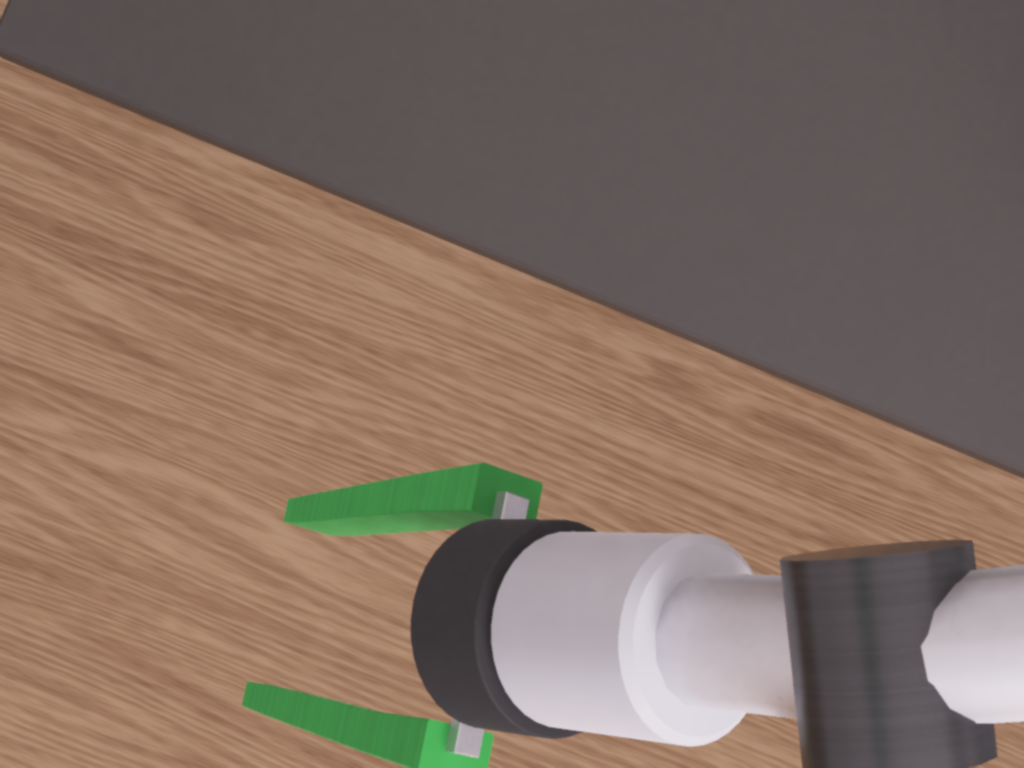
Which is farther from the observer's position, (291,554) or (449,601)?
(291,554)

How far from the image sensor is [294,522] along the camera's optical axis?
0.729 metres

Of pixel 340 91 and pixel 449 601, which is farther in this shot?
pixel 340 91

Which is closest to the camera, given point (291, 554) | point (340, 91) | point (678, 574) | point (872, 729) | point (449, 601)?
point (872, 729)

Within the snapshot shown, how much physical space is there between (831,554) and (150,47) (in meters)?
0.517

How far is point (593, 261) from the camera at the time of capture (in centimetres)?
89.3

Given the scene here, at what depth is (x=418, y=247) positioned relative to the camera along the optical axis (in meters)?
1.758

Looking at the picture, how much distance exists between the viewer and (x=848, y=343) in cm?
89.1

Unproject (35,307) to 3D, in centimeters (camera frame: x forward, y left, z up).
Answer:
(175.5, 45.0, 7.2)

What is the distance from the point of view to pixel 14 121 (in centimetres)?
176.3

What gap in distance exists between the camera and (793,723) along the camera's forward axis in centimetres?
173.7

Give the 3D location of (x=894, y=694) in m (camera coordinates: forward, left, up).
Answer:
(0.476, -0.098, -0.080)

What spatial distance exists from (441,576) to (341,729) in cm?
9.0

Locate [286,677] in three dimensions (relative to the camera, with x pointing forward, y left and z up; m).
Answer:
(1.738, 0.211, -0.275)

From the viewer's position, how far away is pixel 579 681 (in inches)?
21.85

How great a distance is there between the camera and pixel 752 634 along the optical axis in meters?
0.515

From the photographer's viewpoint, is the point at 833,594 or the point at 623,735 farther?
the point at 623,735

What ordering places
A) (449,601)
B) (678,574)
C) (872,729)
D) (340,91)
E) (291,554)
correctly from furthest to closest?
(291,554), (340,91), (449,601), (678,574), (872,729)

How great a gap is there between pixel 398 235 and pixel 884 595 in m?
1.311

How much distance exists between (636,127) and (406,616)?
0.925 metres

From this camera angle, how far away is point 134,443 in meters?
1.748

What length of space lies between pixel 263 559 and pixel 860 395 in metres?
0.956

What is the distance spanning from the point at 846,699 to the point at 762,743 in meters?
1.289
